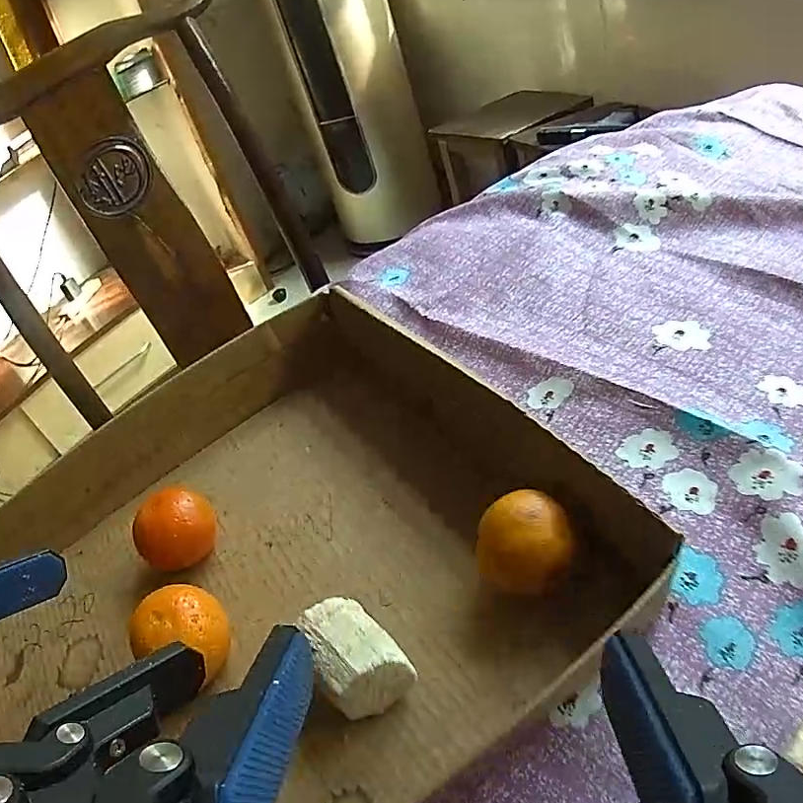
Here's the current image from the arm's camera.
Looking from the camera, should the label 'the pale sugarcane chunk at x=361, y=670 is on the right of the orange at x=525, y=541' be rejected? Yes.
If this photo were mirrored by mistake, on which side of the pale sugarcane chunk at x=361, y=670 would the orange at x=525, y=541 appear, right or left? Left.
